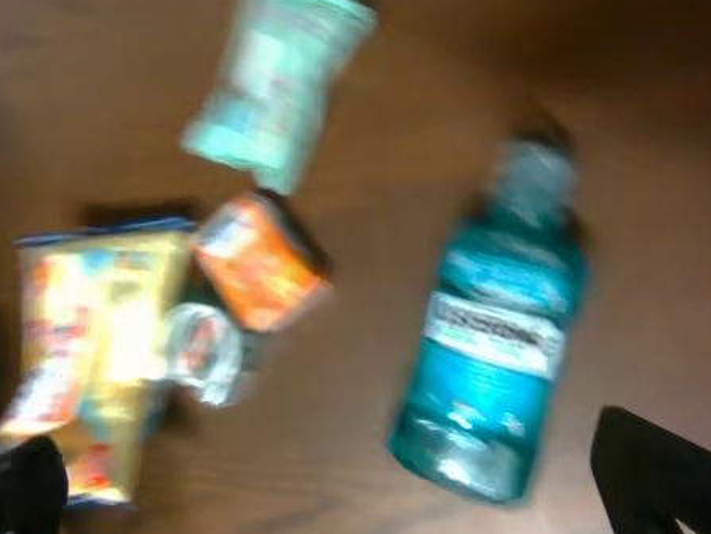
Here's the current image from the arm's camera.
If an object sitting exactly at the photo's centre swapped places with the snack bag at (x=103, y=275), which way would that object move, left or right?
left

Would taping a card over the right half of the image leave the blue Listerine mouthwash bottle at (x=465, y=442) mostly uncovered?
no

